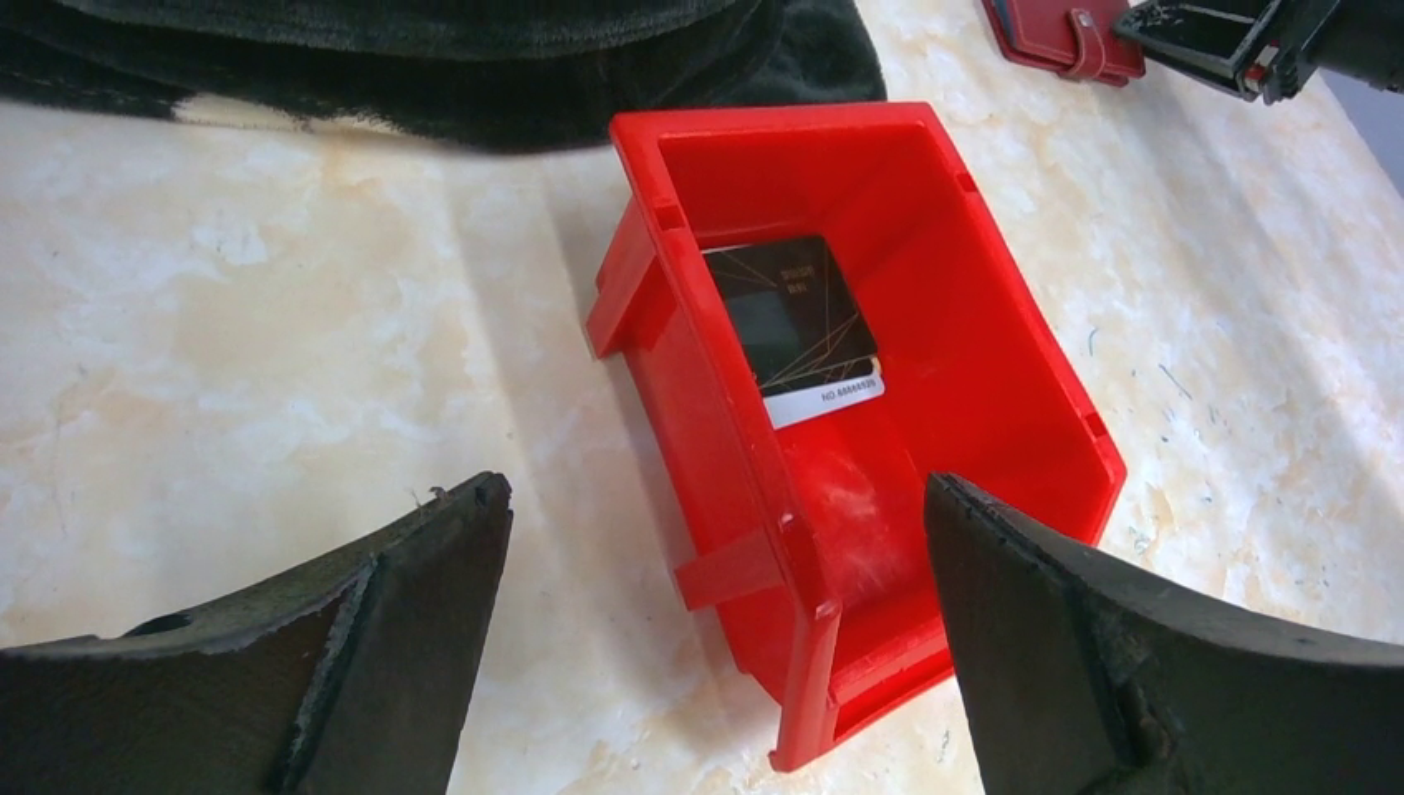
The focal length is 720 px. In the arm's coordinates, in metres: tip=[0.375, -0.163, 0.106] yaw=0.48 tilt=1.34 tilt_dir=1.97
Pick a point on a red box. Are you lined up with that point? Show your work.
Red box: at (782, 587)
Spot straight below the gripper: (618, 577)
Gap right in the image ≈ 0.026 m
Gap up in the image ≈ -0.013 m
Image right, in the arm's axes = (cos(yaw), sin(yaw)) = (cos(0.48), sin(0.48)) = (0.887, 0.462)
Image up, in the arm's axes = (-sin(yaw), cos(yaw)) = (-0.462, 0.887)
Move = gap right × image right + gap up × image up = 0.026 × (0.887, 0.462) + (-0.013) × (-0.462, 0.887) = (0.029, 0.000) m
Goal = tip + move = (0.375, -0.163) + (0.029, 0.000) = (0.404, -0.163) m
Distance to move = √(0.029² + 0.000²) = 0.029 m
Lined up (within 0.02 m)? 0.029 ≥ 0.02, so no
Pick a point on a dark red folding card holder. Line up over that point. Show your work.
Dark red folding card holder: at (1055, 37)
Spot straight below the gripper: (618, 577)
Gap right in the image ≈ 0.239 m
Gap up in the image ≈ 0.332 m
Image right, in the arm's axes = (cos(yaw), sin(yaw)) = (cos(0.48), sin(0.48)) = (0.887, 0.462)
Image up, in the arm's axes = (-sin(yaw), cos(yaw)) = (-0.462, 0.887)
Move = gap right × image right + gap up × image up = 0.239 × (0.887, 0.462) + 0.332 × (-0.462, 0.887) = (0.059, 0.405) m
Goal = tip + move = (0.375, -0.163) + (0.059, 0.405) = (0.434, 0.242) m
Distance to move = √(0.059² + 0.405²) = 0.409 m
Lined up to begin with (within 0.02 m)? 0.409 ≥ 0.02, so no
